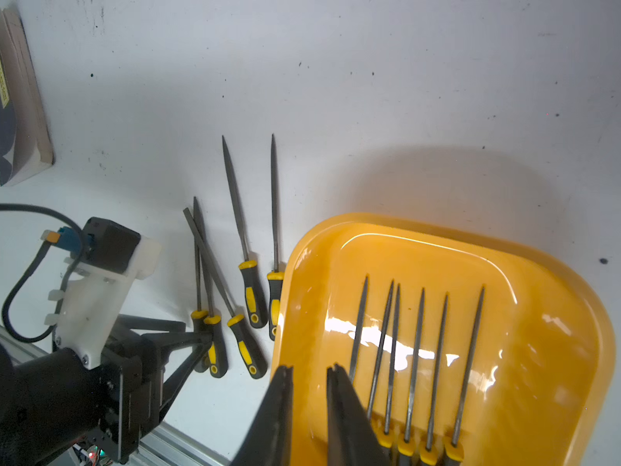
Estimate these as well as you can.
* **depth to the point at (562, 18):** 6 inches
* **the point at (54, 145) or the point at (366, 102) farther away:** the point at (54, 145)
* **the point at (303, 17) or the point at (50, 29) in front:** the point at (303, 17)
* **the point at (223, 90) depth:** 10 inches
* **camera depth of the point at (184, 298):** 12 inches
